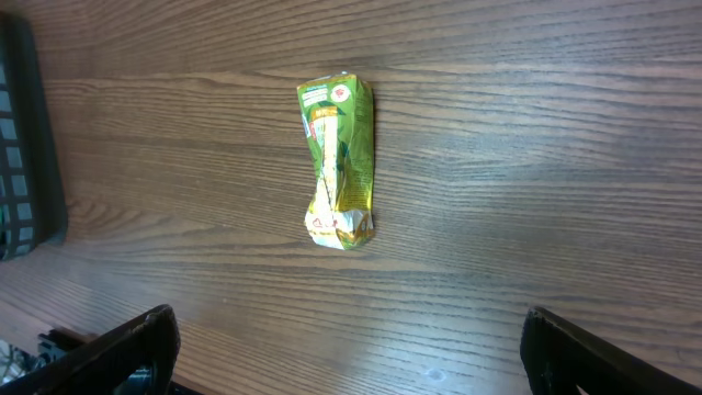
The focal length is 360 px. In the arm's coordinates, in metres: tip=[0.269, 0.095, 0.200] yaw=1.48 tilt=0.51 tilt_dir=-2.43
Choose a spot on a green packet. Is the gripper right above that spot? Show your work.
Green packet: pixel (335, 97)
Where the gripper would land: (447, 220)
Gap right in the image ≈ -0.081 m
Gap up in the image ≈ 0.097 m
Image right, in the arm's axes = (cos(yaw), sin(yaw)) = (cos(1.48), sin(1.48)) = (0.091, 0.996)
Image up, in the arm's axes = (-sin(yaw), cos(yaw)) = (-0.996, 0.091)
Move = gap right · image right + gap up · image up = -0.081 · (0.091, 0.996) + 0.097 · (-0.996, 0.091) = (-0.104, -0.072) m
New position = tip + move = (0.269, 0.095) + (-0.104, -0.072) = (0.165, 0.023) m
Length of the move = √((-0.104)² + (-0.072)²) = 0.126 m
Lined up (within 0.02 m)? 0.126 ≥ 0.02, so no
